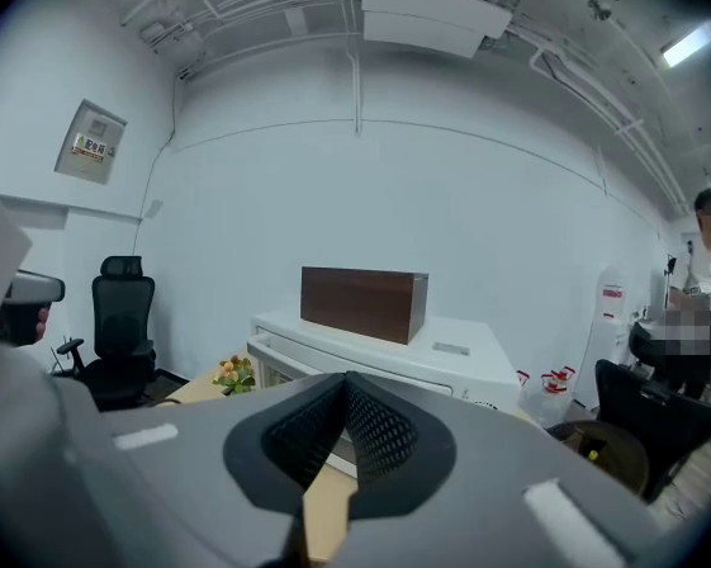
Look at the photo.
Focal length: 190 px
[request] Where in the image do you see an oven, and how far from the camera (in mm)? It may not be in the frame, in which case answer "none".
[reply] <429, 359>, 207 millimeters
